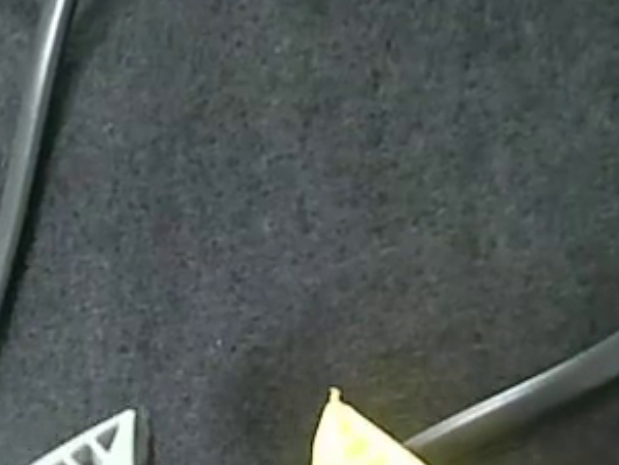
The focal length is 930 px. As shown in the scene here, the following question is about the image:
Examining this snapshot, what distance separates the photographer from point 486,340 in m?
0.129

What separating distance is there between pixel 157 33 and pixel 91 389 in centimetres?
5.5

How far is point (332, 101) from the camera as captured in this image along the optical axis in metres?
0.136

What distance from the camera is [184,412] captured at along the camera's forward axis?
136 millimetres

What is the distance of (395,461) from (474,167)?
1.72 inches

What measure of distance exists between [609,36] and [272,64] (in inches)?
1.76

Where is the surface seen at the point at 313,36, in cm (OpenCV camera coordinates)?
(0.0, -2.8, 13.7)

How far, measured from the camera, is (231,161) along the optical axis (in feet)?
0.453

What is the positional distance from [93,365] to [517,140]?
0.069 meters

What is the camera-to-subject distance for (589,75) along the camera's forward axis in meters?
0.130

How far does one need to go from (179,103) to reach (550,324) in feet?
0.200

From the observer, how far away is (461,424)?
128mm

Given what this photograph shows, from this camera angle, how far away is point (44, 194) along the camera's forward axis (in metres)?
0.143

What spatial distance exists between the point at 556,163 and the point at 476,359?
28 mm

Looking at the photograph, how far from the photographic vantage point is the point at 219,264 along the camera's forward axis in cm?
13.7

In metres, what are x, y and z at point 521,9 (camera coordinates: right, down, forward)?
(0.028, -0.030, 0.132)

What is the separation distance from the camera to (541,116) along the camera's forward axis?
13.0cm

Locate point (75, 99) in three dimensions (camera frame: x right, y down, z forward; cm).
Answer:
(-3.6, -2.1, 14.3)
